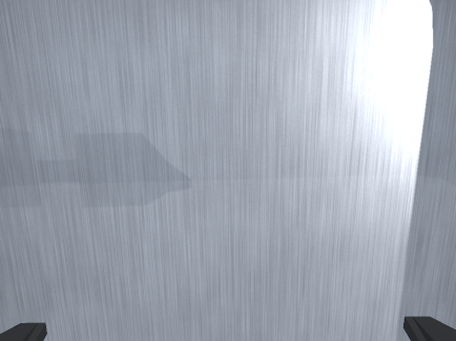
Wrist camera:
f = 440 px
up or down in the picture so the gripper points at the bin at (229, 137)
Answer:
It's up.
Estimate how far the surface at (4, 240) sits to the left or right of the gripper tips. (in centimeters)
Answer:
Roughly 10.1cm to the left.
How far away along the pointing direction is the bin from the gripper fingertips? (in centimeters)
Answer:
7.9cm in the pointing direction.
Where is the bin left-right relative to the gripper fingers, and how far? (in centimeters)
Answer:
Should be 0.2cm to the right.
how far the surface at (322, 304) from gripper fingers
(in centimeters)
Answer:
11.0cm in a straight line.
